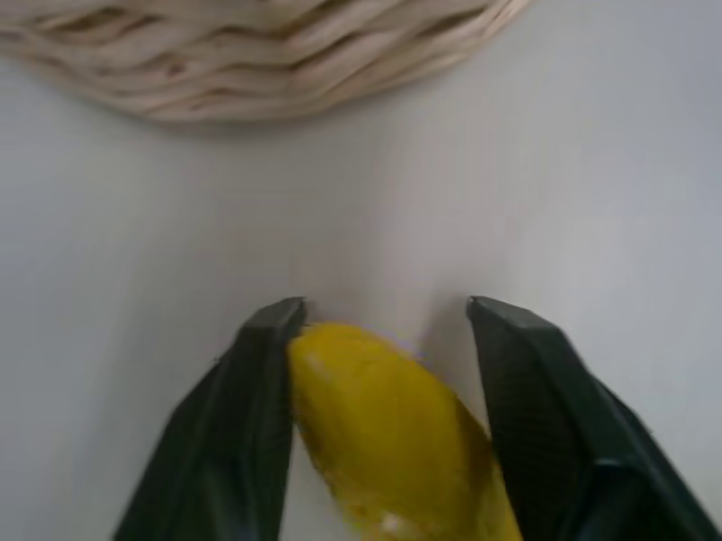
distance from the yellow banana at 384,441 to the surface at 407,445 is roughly 0.004 m
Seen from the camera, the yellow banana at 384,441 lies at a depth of 0.073 m.
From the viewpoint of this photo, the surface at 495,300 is 0.099 m away.
